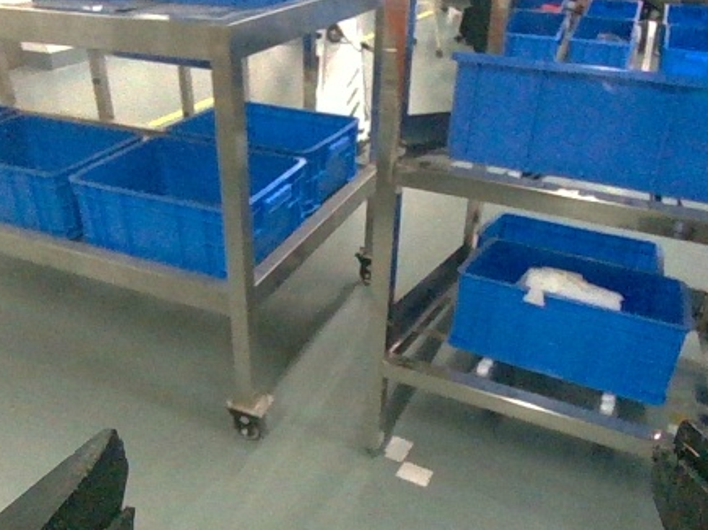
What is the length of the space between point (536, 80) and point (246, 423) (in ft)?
3.017

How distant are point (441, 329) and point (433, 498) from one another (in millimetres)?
386

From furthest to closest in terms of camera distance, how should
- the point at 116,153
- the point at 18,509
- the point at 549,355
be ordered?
the point at 116,153 > the point at 549,355 > the point at 18,509

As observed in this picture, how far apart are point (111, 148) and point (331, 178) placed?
1.749ft

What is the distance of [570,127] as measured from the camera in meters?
1.025

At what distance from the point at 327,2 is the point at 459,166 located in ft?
1.588

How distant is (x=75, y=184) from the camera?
1.399 meters

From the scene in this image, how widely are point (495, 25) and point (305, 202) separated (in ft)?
2.061

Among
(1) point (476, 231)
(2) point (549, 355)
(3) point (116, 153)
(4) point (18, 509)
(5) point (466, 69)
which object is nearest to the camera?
(4) point (18, 509)

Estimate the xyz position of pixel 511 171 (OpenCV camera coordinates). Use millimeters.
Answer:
(260, -154, 1100)

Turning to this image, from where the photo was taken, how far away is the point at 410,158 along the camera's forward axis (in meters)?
1.124

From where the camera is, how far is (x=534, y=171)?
3.510 feet

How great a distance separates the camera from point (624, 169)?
1013 mm

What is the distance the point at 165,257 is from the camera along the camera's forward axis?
4.553ft

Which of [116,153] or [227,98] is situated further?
[116,153]

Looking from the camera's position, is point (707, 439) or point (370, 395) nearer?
point (707, 439)

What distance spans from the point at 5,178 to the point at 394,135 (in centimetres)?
93.1

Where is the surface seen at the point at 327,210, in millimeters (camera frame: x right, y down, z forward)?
(-65, -135, 1648)

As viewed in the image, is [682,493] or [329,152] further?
[329,152]

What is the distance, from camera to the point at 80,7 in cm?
126.6

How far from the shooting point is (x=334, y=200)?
1.700 metres

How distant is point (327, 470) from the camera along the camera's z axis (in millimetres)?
1401

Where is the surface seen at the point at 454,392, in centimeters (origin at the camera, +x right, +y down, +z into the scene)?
(19.4, 24.7, 126.6)
